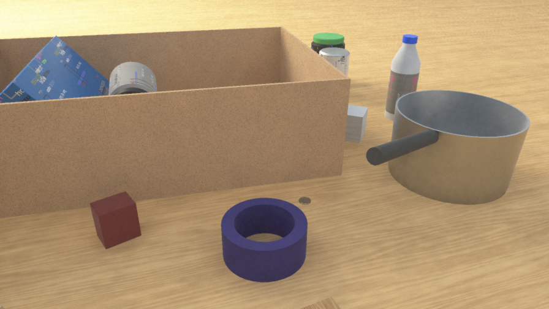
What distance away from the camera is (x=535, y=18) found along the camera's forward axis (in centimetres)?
204.8

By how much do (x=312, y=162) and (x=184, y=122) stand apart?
8.62 inches

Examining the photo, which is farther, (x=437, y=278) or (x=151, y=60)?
(x=151, y=60)

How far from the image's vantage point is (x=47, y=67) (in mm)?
698

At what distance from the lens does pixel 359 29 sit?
1.777 m

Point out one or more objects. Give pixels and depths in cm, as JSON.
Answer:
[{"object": "block", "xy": [116, 219], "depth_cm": 54.1}, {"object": "bottle", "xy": [403, 73], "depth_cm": 87.6}, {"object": "pot", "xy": [451, 154], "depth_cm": 61.3}]

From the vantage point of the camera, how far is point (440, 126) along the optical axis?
79.4cm

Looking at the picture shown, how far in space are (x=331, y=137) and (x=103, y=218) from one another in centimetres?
35.8

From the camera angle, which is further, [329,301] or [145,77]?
[145,77]

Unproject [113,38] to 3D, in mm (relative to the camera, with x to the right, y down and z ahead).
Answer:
(-343, -247, 903)

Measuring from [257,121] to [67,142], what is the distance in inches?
10.47

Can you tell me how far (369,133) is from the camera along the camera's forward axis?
869mm

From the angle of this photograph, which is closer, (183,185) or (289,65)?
(183,185)

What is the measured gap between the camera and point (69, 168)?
599mm

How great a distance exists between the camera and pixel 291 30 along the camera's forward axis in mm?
1745

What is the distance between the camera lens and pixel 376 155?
494mm

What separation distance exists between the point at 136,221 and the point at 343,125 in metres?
0.343

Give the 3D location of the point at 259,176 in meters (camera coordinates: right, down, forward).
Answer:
(-0.024, 0.036, 0.683)
